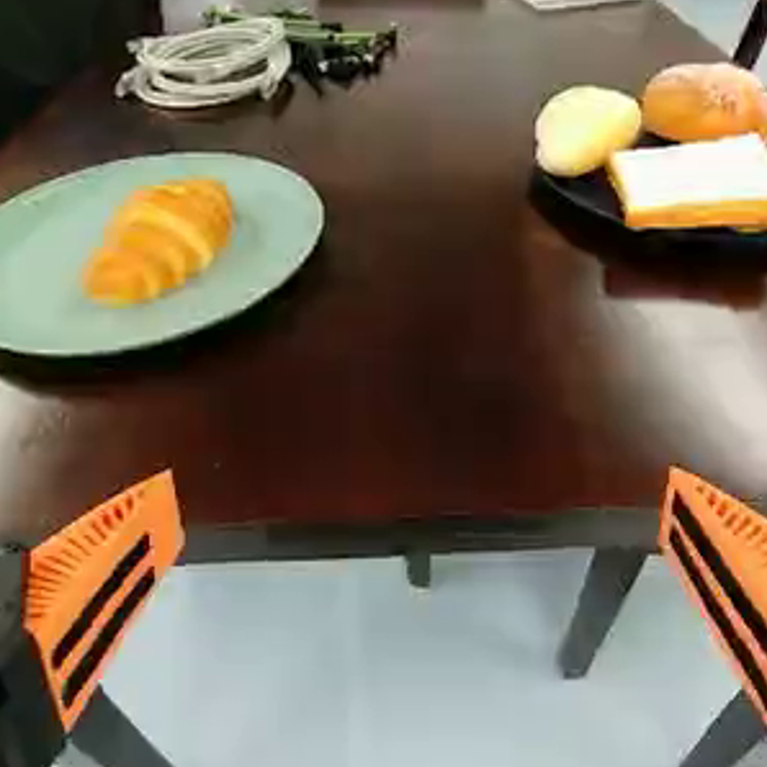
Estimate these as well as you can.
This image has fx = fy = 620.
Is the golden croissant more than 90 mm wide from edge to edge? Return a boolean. false
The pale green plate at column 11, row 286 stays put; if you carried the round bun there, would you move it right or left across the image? left
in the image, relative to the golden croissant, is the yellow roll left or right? right
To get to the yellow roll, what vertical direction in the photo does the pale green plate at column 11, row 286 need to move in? up
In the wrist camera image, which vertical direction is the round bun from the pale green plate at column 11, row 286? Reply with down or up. up
